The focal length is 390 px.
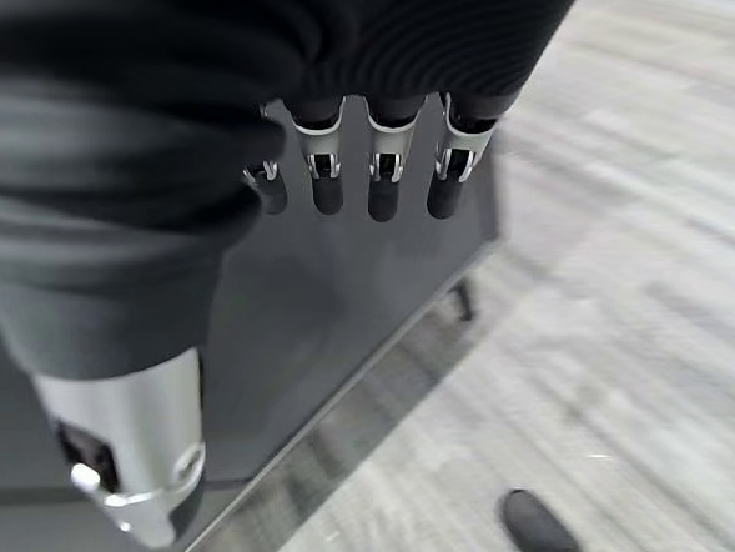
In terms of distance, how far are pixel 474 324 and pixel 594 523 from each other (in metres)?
0.301

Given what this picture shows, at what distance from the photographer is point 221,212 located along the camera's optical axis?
0.234ft

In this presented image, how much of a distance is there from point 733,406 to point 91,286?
67.6 cm

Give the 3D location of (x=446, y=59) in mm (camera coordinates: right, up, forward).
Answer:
(14, 40, 77)

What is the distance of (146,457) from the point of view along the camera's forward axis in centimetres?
7.4

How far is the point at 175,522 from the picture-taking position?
8.6cm

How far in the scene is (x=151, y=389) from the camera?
0.071 m

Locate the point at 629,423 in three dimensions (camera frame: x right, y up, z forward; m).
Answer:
(0.342, -0.194, 0.518)

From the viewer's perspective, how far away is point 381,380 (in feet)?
2.155

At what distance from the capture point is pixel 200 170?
0.210ft

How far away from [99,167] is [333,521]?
25.69 inches

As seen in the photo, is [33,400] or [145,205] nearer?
[145,205]

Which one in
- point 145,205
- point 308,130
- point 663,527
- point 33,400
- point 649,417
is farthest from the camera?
point 649,417

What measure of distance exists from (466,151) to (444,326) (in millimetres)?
556

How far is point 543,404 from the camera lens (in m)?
0.561

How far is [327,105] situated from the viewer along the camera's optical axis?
121mm

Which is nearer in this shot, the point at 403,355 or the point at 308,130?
the point at 308,130

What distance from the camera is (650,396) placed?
526 mm

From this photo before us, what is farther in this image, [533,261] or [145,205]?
[533,261]

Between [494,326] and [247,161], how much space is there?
2.016 feet

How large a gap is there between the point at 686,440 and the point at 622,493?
10.4cm

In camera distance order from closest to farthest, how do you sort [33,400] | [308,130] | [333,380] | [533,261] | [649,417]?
[308,130], [33,400], [333,380], [649,417], [533,261]

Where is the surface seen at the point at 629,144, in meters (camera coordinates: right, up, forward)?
(0.451, 0.225, 0.716)
